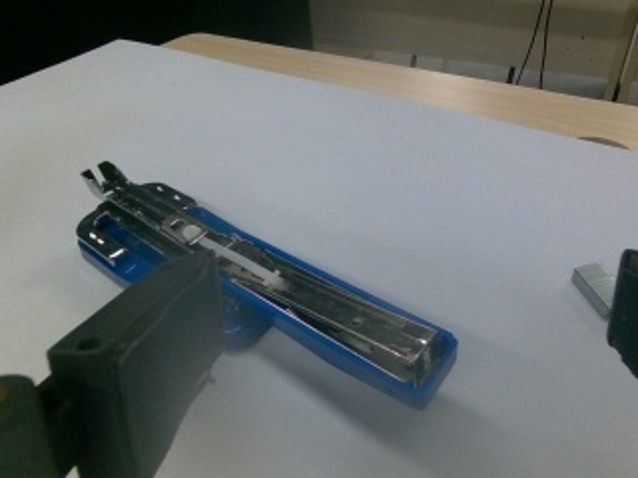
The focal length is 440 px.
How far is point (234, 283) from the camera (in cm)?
16.9
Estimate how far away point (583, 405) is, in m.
0.153
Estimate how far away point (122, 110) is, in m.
0.370
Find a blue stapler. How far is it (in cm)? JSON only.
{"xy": [148, 224], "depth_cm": 20.3}
